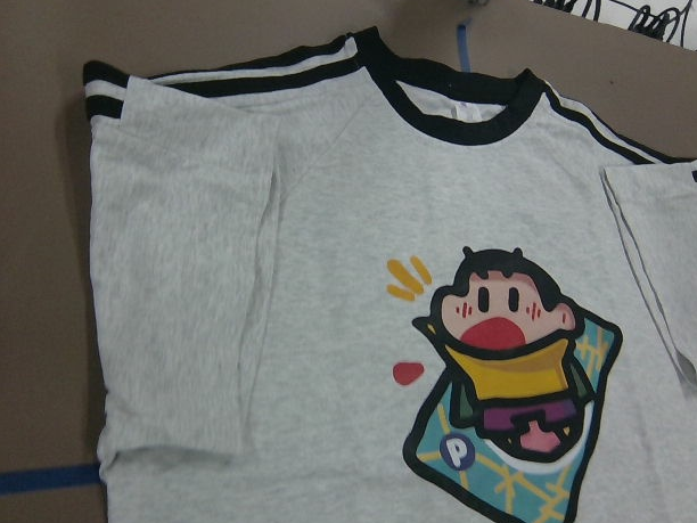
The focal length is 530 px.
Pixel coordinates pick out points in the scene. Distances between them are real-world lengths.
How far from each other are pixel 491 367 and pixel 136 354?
232 mm

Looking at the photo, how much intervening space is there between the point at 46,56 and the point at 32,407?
20.4cm

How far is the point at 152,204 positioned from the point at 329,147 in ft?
0.42

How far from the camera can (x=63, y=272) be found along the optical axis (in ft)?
0.93

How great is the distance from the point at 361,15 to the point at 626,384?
36.2 centimetres

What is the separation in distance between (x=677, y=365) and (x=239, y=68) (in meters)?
0.42

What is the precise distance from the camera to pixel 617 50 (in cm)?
56.5

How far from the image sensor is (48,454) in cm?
25.3

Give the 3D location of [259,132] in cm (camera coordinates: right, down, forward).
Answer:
(-6.0, -8.7, 35.7)

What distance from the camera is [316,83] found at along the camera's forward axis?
0.39 m

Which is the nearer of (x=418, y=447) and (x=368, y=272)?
(x=418, y=447)

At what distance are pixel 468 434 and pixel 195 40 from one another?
0.32 meters

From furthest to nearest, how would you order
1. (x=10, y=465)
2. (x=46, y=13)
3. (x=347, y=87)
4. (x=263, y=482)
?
(x=347, y=87) → (x=46, y=13) → (x=263, y=482) → (x=10, y=465)

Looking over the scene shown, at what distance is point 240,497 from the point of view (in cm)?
28.0

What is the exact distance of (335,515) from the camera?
0.30 metres

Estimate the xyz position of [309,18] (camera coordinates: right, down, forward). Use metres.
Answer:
(-0.030, -0.186, 0.408)

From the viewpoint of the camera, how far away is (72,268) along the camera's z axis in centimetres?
28.5

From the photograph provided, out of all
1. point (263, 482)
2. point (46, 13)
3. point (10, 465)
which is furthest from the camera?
point (46, 13)

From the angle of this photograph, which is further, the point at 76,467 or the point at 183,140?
the point at 183,140

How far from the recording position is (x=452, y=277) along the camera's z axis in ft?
1.25

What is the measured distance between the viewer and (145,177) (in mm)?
316

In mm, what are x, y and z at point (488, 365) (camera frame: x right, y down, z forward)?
(97, 72, 369)

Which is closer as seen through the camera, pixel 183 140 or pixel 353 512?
pixel 353 512
